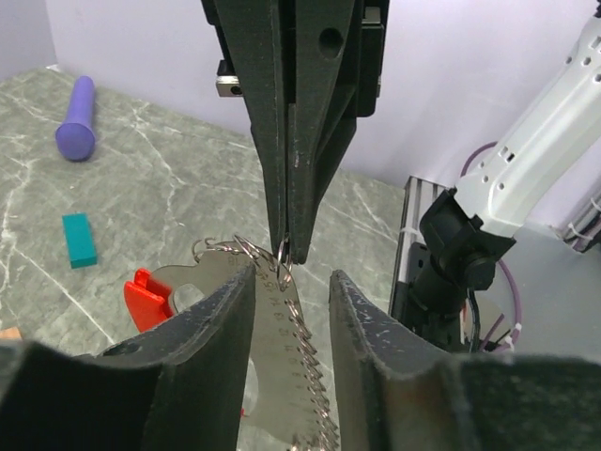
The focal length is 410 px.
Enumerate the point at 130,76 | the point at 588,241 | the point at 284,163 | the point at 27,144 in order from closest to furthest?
the point at 284,163, the point at 27,144, the point at 588,241, the point at 130,76

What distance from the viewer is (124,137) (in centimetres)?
63.8

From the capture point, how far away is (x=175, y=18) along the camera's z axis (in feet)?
2.212

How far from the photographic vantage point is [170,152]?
635mm

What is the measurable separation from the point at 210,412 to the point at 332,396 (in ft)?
1.116

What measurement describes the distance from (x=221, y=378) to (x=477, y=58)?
0.637m

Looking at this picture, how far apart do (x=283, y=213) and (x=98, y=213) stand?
42.6 centimetres

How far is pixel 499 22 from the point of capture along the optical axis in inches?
21.72

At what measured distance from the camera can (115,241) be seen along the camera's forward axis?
47.7 centimetres

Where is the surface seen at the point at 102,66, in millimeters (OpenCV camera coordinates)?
(-372, -299, 766)

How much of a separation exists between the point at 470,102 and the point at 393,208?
202 mm

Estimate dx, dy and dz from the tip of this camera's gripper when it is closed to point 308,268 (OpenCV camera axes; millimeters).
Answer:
(13, 35, 362)

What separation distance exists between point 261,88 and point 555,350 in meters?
0.518

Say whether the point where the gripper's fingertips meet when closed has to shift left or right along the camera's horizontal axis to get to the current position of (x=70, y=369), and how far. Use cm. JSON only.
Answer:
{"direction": "left", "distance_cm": 1.9}

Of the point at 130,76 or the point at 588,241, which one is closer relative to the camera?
the point at 588,241

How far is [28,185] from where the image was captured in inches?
20.29

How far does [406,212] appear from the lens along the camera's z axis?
25.63 inches

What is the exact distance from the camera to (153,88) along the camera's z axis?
0.764 meters

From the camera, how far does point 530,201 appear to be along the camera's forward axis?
0.373 m

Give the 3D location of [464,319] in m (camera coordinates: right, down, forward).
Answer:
(0.205, 0.118, 0.500)

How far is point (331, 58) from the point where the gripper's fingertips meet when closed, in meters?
0.077

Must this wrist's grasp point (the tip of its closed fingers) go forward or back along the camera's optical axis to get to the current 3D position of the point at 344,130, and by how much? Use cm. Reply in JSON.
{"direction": "forward", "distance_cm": 4.0}

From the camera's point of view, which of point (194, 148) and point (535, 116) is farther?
point (194, 148)

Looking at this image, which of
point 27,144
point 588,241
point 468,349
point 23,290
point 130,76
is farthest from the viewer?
point 130,76

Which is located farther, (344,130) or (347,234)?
(347,234)

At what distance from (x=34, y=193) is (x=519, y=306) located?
2.100 feet

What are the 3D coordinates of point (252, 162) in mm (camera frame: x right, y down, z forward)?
(-78, -103, 663)
